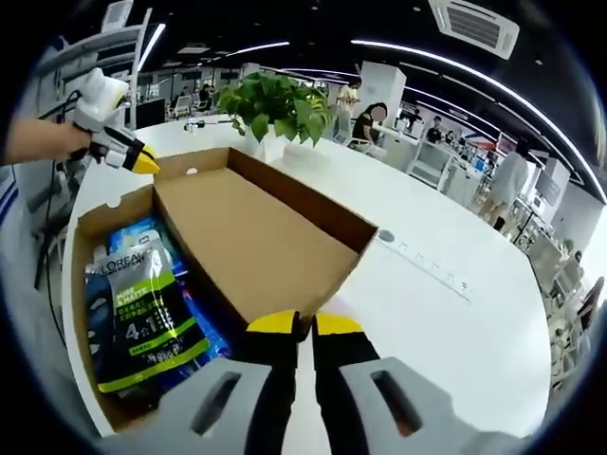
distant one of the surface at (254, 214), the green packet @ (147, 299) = surface at (254, 214)
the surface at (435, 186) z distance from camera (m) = 1.983
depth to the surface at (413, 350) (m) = 0.198
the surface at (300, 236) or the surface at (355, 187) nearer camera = surface at (300, 236)
